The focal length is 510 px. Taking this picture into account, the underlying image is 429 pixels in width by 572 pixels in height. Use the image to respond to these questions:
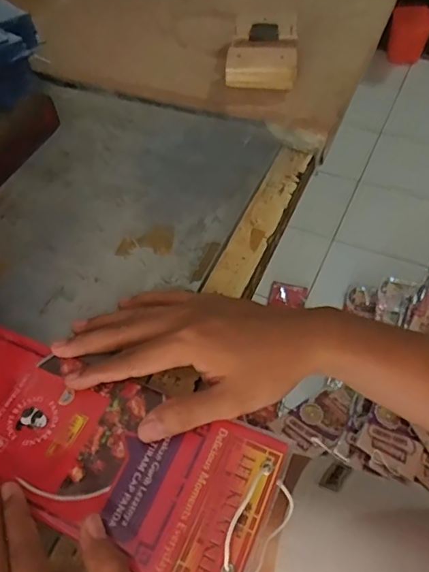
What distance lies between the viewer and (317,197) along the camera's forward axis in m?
2.034

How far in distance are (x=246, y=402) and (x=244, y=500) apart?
5.9 cm

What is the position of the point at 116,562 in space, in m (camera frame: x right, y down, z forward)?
(-0.055, 0.153, 0.282)

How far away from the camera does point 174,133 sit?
0.543 meters

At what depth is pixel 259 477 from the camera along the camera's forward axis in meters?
0.318

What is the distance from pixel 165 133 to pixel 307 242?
118.3 cm

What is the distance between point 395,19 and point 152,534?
2455mm

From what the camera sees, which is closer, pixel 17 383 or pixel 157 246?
pixel 17 383

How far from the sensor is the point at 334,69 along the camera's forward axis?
605mm

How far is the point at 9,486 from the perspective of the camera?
0.314 m

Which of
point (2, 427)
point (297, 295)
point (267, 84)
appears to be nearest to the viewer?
point (2, 427)

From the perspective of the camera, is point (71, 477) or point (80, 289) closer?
point (71, 477)

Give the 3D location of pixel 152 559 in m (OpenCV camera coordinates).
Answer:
(-0.036, 0.158, 0.294)

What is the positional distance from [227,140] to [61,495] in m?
0.374

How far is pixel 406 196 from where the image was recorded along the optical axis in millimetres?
1862

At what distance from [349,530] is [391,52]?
7.676 ft

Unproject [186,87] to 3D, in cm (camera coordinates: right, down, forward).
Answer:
(-3.3, -23.8, 60.3)

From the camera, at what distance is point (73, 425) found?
0.346m

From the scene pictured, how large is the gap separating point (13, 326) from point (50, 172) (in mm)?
191

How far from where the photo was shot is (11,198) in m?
0.495

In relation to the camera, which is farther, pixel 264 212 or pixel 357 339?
pixel 264 212

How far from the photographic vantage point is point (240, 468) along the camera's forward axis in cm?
32.2

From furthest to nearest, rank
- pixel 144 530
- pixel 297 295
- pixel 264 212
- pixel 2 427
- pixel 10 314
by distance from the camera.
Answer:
1. pixel 297 295
2. pixel 264 212
3. pixel 10 314
4. pixel 2 427
5. pixel 144 530
